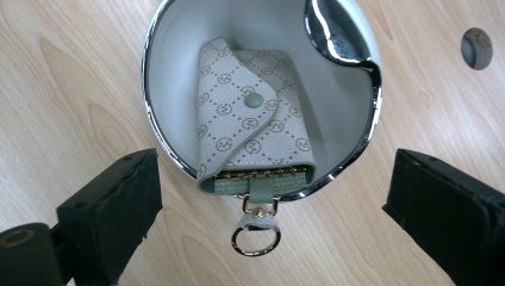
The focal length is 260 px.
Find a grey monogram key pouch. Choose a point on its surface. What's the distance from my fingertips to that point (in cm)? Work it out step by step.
Where the fingertips would meet: at (272, 157), depth: about 11.2 cm
Grey monogram key pouch: at (256, 157), depth: about 13.4 cm
Ahead = object depth - fingertip depth = 13.4 - 11.2 = 2.2 cm
Right of the fingertips: about -0.6 cm
Down from the fingertips: about 0.1 cm
Straight-line distance = sqrt(ahead^2 + right^2 + down^2) = sqrt(2.2^2 + (-0.6)^2 + 0.1^2) = 2.3 cm
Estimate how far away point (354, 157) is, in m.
0.14
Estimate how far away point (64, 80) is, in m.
0.19
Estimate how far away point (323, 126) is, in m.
0.16
